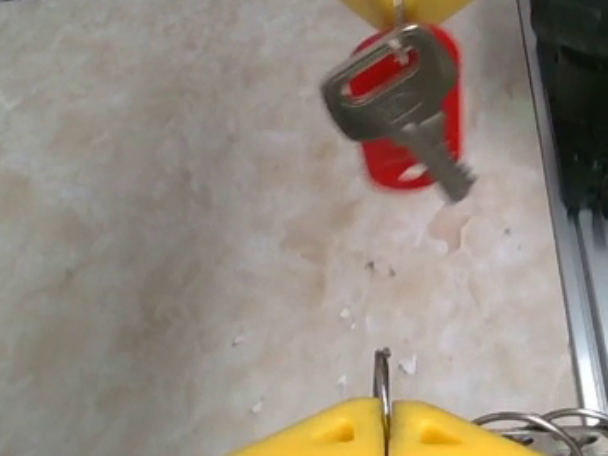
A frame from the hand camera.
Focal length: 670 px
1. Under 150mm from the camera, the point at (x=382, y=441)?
yes
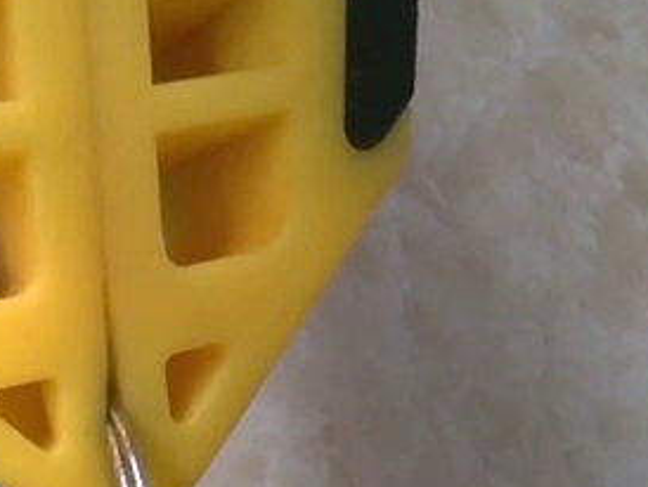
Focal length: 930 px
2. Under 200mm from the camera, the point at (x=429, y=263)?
no
